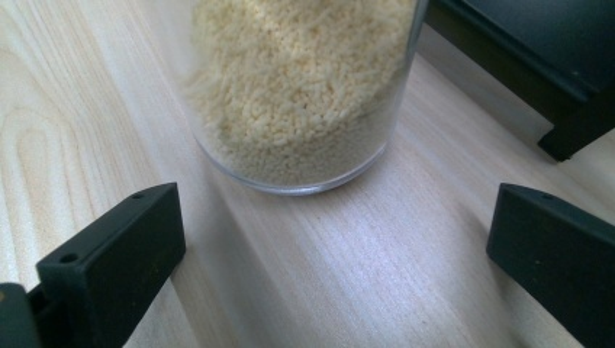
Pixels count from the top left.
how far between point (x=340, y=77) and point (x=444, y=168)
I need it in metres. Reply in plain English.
Between point (x=340, y=77) and point (x=444, y=168), the distance is 0.073 m.
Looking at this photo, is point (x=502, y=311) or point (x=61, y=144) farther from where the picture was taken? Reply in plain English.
Checking point (x=502, y=311) against point (x=61, y=144), the farther from the camera turns out to be point (x=61, y=144).
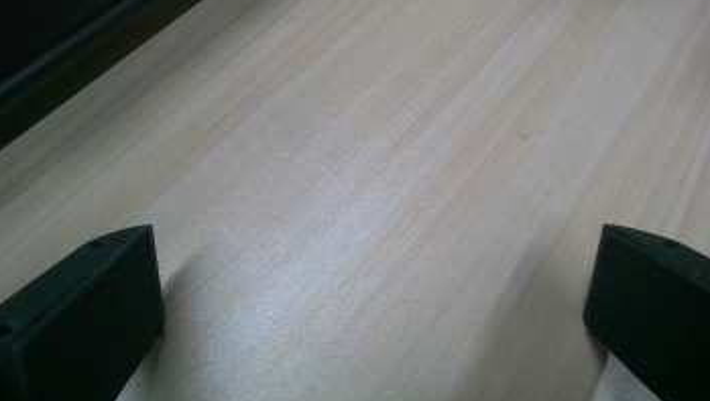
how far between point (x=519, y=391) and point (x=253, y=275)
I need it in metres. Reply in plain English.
Between point (x=519, y=391) and point (x=253, y=275), the distance is 0.081 m.
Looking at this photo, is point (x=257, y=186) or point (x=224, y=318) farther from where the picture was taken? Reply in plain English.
Checking point (x=257, y=186) against point (x=224, y=318), the farther from the camera turns out to be point (x=257, y=186).
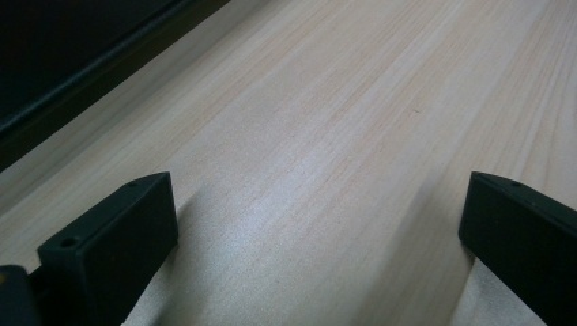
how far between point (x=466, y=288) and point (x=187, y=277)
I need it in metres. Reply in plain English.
Between point (x=466, y=288) and point (x=187, y=277), the distance is 0.112 m.
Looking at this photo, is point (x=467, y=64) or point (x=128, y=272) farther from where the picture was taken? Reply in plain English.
Checking point (x=467, y=64) against point (x=128, y=272), the farther from the camera turns out to be point (x=467, y=64).
